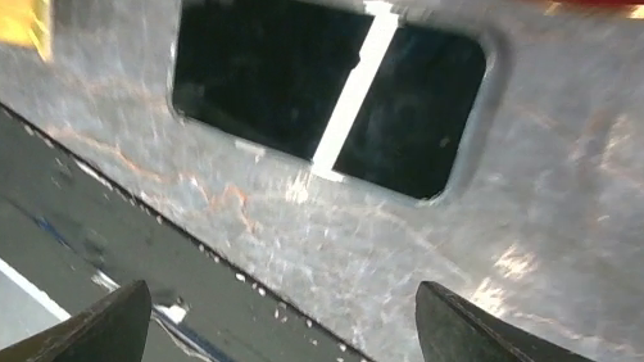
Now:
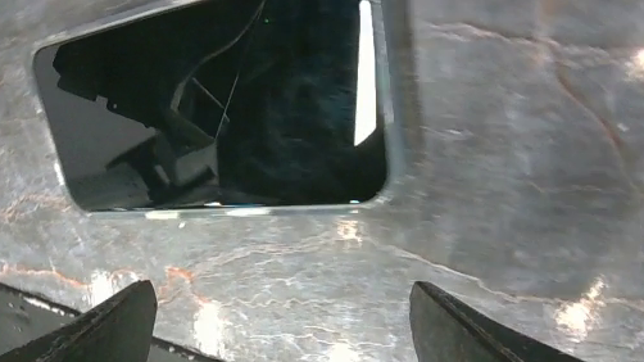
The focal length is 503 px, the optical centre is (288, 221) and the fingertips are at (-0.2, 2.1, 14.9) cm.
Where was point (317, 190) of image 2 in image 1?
[386, 178]
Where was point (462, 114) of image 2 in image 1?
[506, 168]
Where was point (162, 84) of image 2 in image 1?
[297, 56]
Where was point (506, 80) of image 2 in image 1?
[545, 158]
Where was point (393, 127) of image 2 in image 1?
[461, 159]
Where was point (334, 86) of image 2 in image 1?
[432, 116]
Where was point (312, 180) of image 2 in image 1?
[385, 169]
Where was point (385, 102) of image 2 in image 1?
[464, 140]
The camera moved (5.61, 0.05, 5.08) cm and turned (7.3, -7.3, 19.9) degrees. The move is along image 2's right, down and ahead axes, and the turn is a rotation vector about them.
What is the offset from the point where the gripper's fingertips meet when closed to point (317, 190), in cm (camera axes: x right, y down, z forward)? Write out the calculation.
Match in image 1: (386, 178)
Lens distortion: small
Corrected for the turn = (386, 178) rotated by (-7.3, 7.3, -19.9) degrees = (442, 198)
Disparity in x = 442 − 317 = 125 px
Pixels from centre = 442 − 288 = 154 px
Depth = (focal length × move right − pixels from centre × move ahead) / disparity = (503 × 5.61 − 154 × 5.08) / 125 = (2821.83 − 782.32) / 125 = 2039.51 / 125 = 16.3 cm
Right of the camera = (x − centre x) × depth / focal length = (317 − 288) × 16.3 / 503 = 0.9 cm
Down from the camera = (y − centre y) × depth / focal length = (190 − 221) × 16.3 / 503 = -1.0 cm
From the fingertips = (right, down, depth) − fingertips = (0.9, -1.0, 16.3) − (-0.2, 2.1, 14.9) = (1.1, -3.1, 1.4) cm
Between the fingers? no
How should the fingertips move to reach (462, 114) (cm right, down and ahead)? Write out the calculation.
Match in image 1: (506, 168)
Lens distortion: small
Corrected for the turn = (506, 168) rotated by (-7.3, 7.3, -19.9) degrees = (559, 144)
Disparity in x = 559 − 462 = 97 px
Pixels from centre = 559 − 288 = 271 px
Depth = (focal length × move right − pixels from centre × move ahead) / disparity = (503 × 5.61 − 271 × 5.08) / 97 = (2821.83 − 1376.68) / 97 = 1445.15 / 97 = 14.9 cm
Right of the camera = (x − centre x) × depth / focal length = (462 − 288) × 14.9 / 503 = 5.2 cm
Down from the camera = (y − centre y) × depth / focal length = (114 − 221) × 14.9 / 503 = -3.2 cm
From the fingertips = (right, down, depth) − fingertips = (5.2, -3.2, 14.9) − (-0.2, 2.1, 14.9) = (5.4, -5.3, 0.0) cm
Between the fingers? no
